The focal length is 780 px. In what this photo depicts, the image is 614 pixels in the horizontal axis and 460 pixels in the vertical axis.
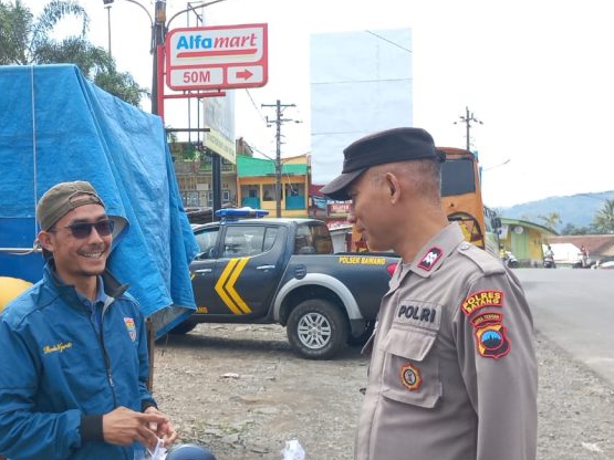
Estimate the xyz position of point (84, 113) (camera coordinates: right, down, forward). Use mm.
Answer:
(-1426, -749, 4923)

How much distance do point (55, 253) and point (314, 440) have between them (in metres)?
4.42

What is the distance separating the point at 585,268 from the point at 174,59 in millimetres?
46833

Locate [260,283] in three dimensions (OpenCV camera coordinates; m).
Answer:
(-0.63, 0.72, 10.40)

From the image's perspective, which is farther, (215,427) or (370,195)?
(215,427)

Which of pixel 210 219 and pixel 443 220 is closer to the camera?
pixel 443 220

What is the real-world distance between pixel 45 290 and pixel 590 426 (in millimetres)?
6005

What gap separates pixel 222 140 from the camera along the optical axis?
25694 millimetres

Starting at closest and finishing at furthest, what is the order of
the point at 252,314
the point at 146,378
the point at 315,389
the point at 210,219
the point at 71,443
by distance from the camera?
the point at 71,443, the point at 146,378, the point at 315,389, the point at 252,314, the point at 210,219

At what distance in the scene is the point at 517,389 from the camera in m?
1.65

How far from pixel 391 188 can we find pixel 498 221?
18.8m

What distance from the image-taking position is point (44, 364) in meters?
2.17

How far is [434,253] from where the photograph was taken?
6.19ft

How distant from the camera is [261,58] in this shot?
14899mm

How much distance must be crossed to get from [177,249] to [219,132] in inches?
761

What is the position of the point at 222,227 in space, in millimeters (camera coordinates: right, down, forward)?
(-1177, -37, 10840)

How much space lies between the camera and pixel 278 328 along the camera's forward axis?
13623 mm

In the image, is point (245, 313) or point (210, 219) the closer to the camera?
point (245, 313)

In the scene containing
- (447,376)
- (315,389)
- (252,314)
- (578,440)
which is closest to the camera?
(447,376)

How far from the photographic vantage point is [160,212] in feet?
18.5

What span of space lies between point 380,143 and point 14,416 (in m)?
1.24

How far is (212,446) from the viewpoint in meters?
6.07

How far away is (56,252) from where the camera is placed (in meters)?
2.27
